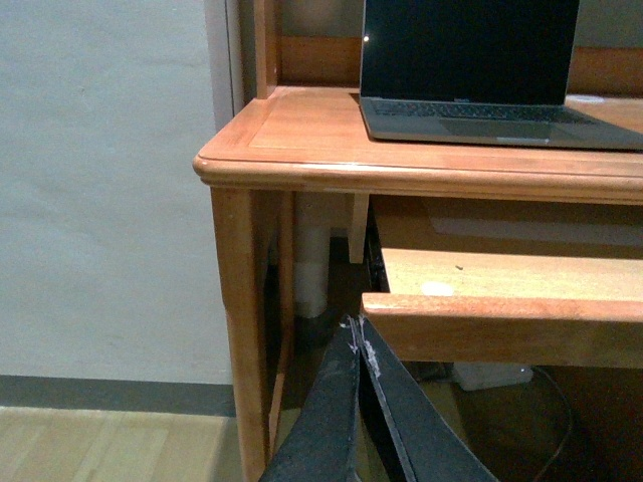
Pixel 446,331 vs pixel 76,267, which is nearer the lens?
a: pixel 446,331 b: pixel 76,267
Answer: a
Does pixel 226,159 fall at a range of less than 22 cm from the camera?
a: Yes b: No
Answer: b
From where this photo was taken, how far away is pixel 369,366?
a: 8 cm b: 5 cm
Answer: a
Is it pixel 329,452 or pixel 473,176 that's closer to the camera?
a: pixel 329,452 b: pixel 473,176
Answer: a
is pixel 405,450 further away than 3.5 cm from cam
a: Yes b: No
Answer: a
